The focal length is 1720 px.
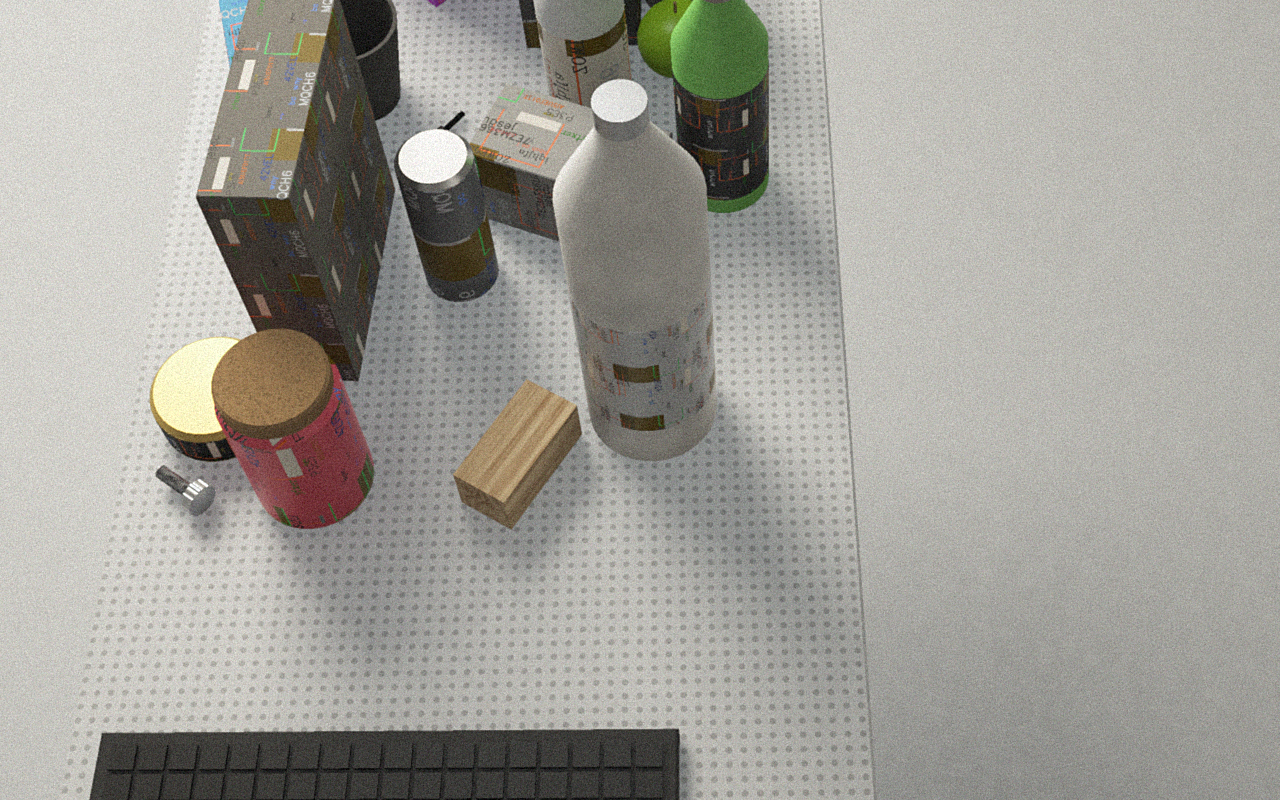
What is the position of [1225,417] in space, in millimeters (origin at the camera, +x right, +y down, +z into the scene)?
(682, 20, 2001)

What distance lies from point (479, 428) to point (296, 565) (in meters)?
0.154

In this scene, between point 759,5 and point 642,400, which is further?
point 759,5

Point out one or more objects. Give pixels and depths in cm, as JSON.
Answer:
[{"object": "can", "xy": [447, 214], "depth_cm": 114.4}, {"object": "jar", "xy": [292, 428], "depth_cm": 104.0}]

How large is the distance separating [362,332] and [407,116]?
0.211m

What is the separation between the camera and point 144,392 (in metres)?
1.211

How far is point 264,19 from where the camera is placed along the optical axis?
1109mm

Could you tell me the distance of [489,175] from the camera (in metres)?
1.222

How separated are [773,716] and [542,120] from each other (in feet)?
1.486

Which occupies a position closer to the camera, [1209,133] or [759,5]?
[759,5]

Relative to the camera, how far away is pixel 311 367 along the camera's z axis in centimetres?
105.4

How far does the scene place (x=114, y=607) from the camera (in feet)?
3.685

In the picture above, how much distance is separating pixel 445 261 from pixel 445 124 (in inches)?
7.07

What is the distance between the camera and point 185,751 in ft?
3.443

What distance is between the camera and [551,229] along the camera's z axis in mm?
1247

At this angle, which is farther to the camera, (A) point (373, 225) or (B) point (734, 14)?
(A) point (373, 225)

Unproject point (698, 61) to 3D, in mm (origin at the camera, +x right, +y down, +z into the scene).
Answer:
(39, -224, 1136)

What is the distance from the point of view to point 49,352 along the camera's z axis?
2157 mm
